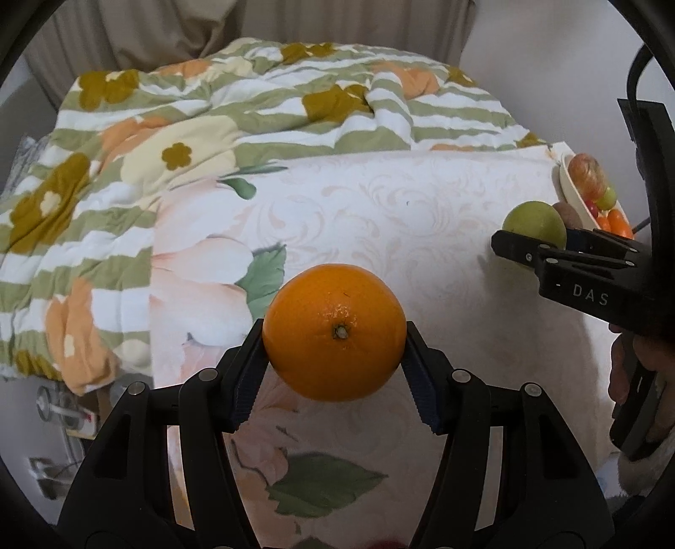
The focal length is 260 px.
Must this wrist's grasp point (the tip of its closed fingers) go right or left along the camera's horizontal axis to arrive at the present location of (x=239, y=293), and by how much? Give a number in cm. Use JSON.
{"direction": "left", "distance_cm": 6.2}

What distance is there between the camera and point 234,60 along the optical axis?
0.656 meters

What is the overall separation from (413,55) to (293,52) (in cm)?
55.6

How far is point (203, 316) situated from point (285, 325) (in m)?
0.096

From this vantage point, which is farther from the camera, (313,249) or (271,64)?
(271,64)

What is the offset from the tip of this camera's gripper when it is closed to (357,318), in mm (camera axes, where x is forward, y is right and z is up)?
(-45, 8, 15)

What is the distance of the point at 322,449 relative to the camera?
121 millimetres

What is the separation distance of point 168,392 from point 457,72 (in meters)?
1.270

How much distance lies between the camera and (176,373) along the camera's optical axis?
129 millimetres

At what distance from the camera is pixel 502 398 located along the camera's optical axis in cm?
6.2

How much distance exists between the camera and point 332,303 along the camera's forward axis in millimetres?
86

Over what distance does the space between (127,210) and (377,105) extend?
569 mm

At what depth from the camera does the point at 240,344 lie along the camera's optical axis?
0.146 metres

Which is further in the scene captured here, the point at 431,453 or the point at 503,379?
the point at 503,379

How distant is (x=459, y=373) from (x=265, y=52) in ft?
3.388

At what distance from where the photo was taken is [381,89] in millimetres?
549

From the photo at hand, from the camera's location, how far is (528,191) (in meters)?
0.240

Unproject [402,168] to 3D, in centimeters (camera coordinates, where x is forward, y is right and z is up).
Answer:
(22.6, 6.2, 8.3)

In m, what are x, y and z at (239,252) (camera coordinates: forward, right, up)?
(0.174, -0.067, 0.004)

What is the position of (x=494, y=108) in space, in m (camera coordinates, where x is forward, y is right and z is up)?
(0.682, 0.562, 0.532)

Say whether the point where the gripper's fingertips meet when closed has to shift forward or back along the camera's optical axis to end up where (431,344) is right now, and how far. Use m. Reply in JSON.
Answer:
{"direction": "forward", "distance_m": 0.025}

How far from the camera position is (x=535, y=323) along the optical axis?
0.166 metres

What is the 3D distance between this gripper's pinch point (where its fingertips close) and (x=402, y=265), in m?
0.075

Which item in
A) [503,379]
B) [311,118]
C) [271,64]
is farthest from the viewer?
[271,64]

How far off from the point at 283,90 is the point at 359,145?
1.061 ft

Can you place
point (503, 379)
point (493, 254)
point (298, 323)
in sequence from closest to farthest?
point (298, 323), point (503, 379), point (493, 254)
